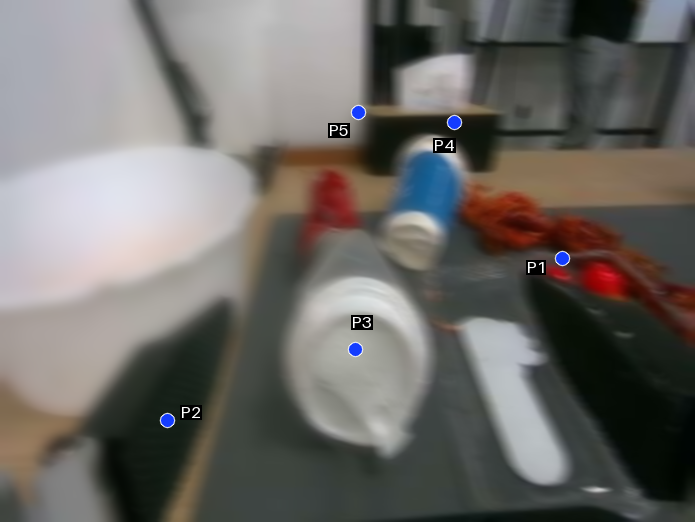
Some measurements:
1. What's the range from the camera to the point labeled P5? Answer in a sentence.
The camera sees the point labeled P5 at a depth of 65.1 centimetres.
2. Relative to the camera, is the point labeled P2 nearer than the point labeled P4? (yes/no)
Yes
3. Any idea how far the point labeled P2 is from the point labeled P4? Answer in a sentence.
distance from the point labeled P2 to the point labeled P4 is roughly 59.4 centimetres
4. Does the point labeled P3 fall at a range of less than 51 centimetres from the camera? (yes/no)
Yes
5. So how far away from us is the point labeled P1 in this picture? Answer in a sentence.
The photo places the point labeled P1 at a depth of 35.8 centimetres.
